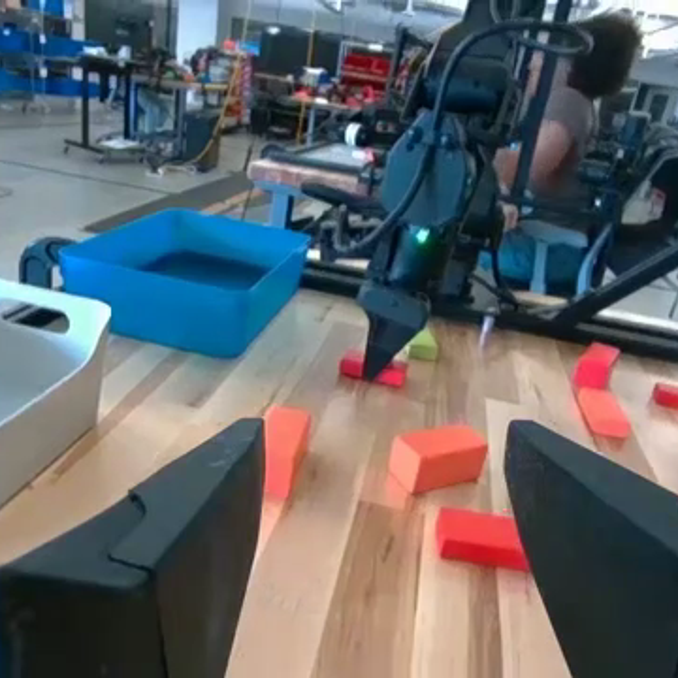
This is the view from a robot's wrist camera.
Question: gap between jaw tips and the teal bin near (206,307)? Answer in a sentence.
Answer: The teal bin near (206,307) sits 441 mm from the gripper's fingertips.

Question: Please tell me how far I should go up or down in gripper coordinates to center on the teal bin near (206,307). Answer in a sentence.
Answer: In the gripper's frame, the vertical correction needed to align with the teal bin near (206,307) is 95 mm down.

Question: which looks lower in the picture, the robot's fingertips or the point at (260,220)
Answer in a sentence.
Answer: The robot's fingertips are lower in the picture.

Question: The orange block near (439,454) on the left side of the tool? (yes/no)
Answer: no

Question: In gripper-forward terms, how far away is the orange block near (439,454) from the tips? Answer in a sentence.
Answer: For the fingertips to be even with the orange block near (439,454), the arm must advance 259 mm.

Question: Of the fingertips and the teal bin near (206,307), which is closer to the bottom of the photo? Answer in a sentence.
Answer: The fingertips are nearer the bottom of the photo than the teal bin near (206,307).

